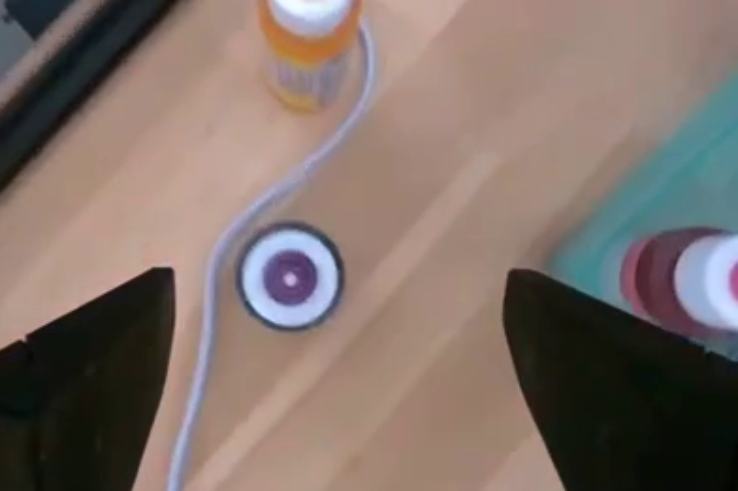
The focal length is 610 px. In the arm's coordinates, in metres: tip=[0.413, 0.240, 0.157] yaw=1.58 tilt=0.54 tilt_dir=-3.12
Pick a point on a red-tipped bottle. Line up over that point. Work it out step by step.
Red-tipped bottle: pixel (718, 279)
Going straight down, the gripper lands at: (319, 306)
Gap right in the image ~ 0.112 m
Gap up in the image ~ 0.007 m
Image right, in the arm's axes = (cos(yaw), sin(yaw)) = (cos(1.58), sin(1.58)) = (-0.009, 1.000)
Image up, in the arm's axes = (-sin(yaw), cos(yaw)) = (-1.000, -0.009)
Move = gap right * image right + gap up * image up = 0.112 * (-0.009, 1.000) + 0.007 * (-1.000, -0.009) = (-0.008, 0.112) m
Goal = tip + move = (0.413, 0.240) + (-0.008, 0.112) = (0.405, 0.352) m
Length of the move = sqrt((-0.008)**2 + 0.112**2) = 0.112 m
Already lined up (within 0.02 m)? 0.112 >= 0.02, so no
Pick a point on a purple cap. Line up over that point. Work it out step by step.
Purple cap: pixel (290, 275)
Going straight down, the gripper lands at: (319, 306)
Gap right in the image ~ -0.008 m
Gap up in the image ~ 0.009 m
Image right, in the arm's axes = (cos(yaw), sin(yaw)) = (cos(1.58), sin(1.58)) = (-0.009, 1.000)
Image up, in the arm's axes = (-sin(yaw), cos(yaw)) = (-1.000, -0.009)
Move = gap right * image right + gap up * image up = -0.008 * (-0.009, 1.000) + 0.009 * (-1.000, -0.009) = (-0.009, -0.008) m
Goal = tip + move = (0.413, 0.240) + (-0.009, -0.008) = (0.404, 0.232) m
Length of the move = sqrt((-0.009)**2 + (-0.008)**2) = 0.012 m
Already lined up (within 0.02 m)? 0.012 < 0.02, so yes
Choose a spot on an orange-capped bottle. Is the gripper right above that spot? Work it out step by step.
Orange-capped bottle: pixel (309, 19)
Going straight down, the gripper lands at: (319, 306)
Gap right in the image ~ -0.002 m
Gap up in the image ~ 0.085 m
Image right, in the arm's axes = (cos(yaw), sin(yaw)) = (cos(1.58), sin(1.58)) = (-0.009, 1.000)
Image up, in the arm's axes = (-sin(yaw), cos(yaw)) = (-1.000, -0.009)
Move = gap right * image right + gap up * image up = -0.002 * (-0.009, 1.000) + 0.085 * (-1.000, -0.009) = (-0.085, -0.003) m
Goal = tip + move = (0.413, 0.240) + (-0.085, -0.003) = (0.328, 0.237) m
Length of the move = sqrt((-0.085)**2 + (-0.003)**2) = 0.085 m
Lined up (within 0.02 m)? 0.085 >= 0.02, so no
